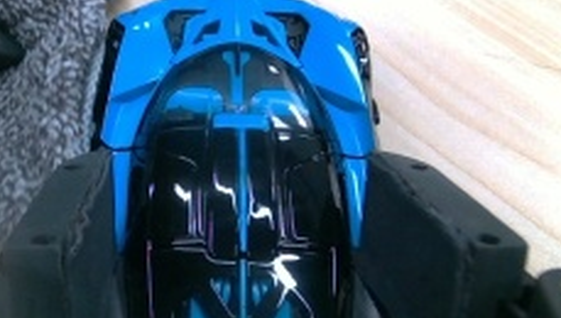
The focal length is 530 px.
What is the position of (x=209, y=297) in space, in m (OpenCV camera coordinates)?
(-0.011, 0.021, 0.079)

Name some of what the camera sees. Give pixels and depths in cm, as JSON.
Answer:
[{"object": "blue toy car", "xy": [238, 238], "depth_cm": 8.3}]

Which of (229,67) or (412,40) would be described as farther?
(412,40)

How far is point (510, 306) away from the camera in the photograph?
7.2cm

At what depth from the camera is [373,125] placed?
11.1cm

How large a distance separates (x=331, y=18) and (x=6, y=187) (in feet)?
0.285

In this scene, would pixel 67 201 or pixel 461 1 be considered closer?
pixel 67 201

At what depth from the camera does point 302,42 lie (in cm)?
12.8

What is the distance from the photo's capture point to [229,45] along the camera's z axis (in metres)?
0.122

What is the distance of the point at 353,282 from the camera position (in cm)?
8.9

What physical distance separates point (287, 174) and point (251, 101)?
0.081ft

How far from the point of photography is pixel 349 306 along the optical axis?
0.085 metres

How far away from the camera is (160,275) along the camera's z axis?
3.18 inches

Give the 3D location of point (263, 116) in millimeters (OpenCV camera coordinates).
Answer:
(-3, -8, 96)

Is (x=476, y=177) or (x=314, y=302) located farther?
(x=476, y=177)

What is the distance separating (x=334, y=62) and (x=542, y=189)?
0.230ft

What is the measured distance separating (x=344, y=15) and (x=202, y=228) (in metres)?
0.114

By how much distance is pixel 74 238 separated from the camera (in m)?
0.068
